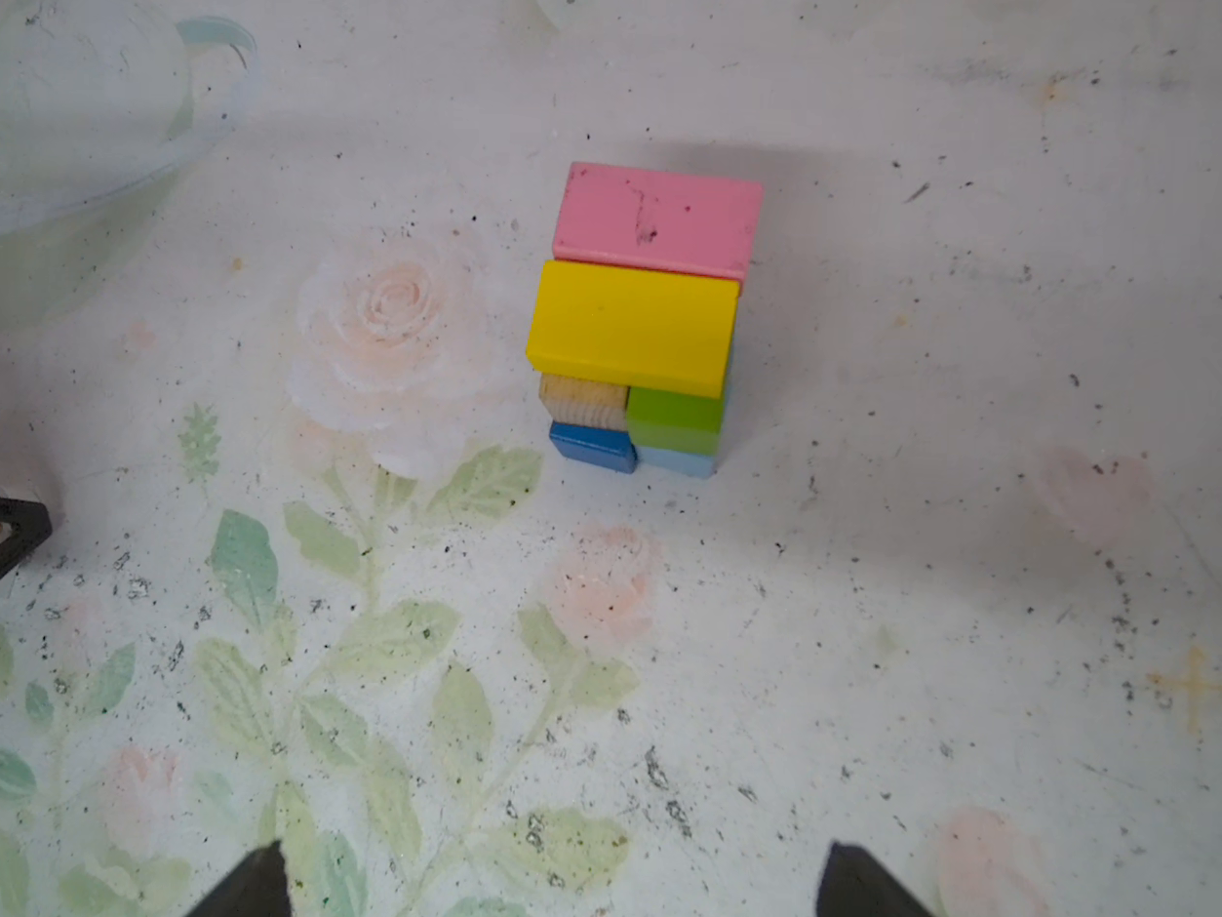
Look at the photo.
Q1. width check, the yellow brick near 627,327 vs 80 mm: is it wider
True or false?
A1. False

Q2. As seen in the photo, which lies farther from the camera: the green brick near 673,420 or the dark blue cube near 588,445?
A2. dark blue cube

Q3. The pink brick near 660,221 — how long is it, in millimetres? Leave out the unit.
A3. 60

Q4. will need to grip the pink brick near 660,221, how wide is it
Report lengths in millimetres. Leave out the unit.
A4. 29

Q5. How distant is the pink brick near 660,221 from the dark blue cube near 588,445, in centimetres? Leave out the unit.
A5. 7.5

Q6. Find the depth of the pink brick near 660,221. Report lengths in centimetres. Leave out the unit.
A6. 19.8

